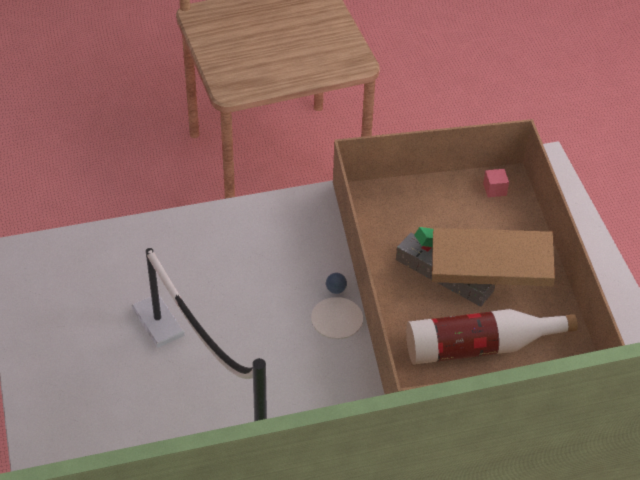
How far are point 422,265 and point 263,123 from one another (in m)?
1.45

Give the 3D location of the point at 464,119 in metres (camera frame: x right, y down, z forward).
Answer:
(0.427, -0.356, 3.774)

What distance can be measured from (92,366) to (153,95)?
169.4 centimetres

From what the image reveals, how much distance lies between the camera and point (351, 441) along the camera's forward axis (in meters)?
1.55

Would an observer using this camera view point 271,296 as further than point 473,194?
No

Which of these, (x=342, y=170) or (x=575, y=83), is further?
(x=575, y=83)

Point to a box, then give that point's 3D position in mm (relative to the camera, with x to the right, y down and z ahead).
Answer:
[493, 257], at (314, 32, 2314)

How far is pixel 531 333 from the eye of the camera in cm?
225.7

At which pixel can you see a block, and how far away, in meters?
(496, 183), 2.522 meters

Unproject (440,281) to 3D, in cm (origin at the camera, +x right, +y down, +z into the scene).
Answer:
(21.8, 7.5, 231.3)

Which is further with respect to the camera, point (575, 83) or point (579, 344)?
point (575, 83)

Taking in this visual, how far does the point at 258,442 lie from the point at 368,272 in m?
0.79

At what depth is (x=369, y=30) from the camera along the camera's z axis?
159.12 inches

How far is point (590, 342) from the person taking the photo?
91.02 inches

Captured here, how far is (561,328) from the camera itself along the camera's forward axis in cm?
227.7

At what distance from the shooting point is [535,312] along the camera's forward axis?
2.36 metres

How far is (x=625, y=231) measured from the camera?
3.49 m

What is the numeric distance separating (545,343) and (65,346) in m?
0.86

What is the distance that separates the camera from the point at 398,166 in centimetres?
256.2
